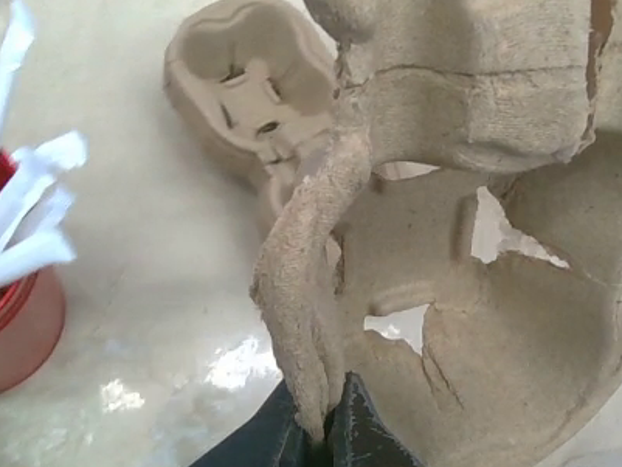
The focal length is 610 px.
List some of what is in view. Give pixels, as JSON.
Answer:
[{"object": "torn pulp cup carrier", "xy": [506, 219]}]

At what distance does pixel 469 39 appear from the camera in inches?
3.70

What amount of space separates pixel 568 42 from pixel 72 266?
363 millimetres

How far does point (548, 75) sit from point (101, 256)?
1.172ft

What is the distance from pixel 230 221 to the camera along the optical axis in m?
0.441

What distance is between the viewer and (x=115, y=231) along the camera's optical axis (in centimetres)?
41.5

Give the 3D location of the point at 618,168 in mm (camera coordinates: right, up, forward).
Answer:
(67, 14, 129)

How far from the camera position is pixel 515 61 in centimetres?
9.7

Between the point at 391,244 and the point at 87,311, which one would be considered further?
the point at 87,311

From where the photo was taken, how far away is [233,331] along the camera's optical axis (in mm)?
416

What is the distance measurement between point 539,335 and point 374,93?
8.9cm

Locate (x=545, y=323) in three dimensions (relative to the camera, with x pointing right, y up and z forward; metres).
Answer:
(0.062, -0.024, 0.154)

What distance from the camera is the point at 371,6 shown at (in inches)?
3.61

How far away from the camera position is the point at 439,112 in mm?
101

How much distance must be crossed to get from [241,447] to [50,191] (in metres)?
0.167

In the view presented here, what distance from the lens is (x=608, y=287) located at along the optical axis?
0.455ft

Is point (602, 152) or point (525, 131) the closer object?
point (525, 131)
